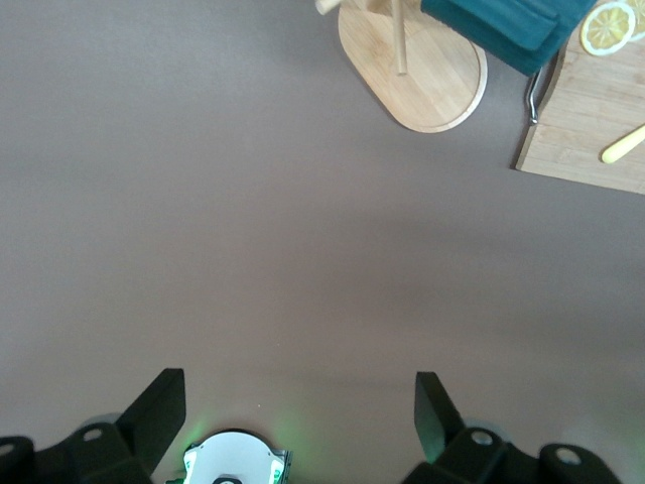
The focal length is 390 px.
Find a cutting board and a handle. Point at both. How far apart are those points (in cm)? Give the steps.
Cutting board: at (595, 106), depth ≈ 51.0 cm
Handle: at (623, 145), depth ≈ 52.5 cm
Difference across the image ≈ 6.8 cm
Depth difference = 52.5 − 51.0 = 1.5 cm
Straight-line distance = √(difference across the image² + depth difference²) = √(6.8² + 1.5²) = 7.0 cm
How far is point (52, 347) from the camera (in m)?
0.64
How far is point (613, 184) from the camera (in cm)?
55.2
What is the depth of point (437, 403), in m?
0.12
